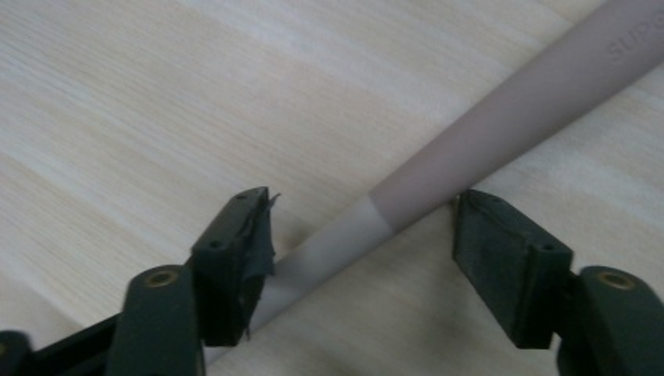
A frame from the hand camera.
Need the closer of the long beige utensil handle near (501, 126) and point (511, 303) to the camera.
Point (511, 303).
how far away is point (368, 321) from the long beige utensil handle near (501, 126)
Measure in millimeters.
76 millimeters.
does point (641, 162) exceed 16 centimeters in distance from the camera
No.
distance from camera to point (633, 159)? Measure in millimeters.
108 millimeters.
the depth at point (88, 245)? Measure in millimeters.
131 millimeters.
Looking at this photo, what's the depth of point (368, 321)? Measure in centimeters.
11.7 centimeters.
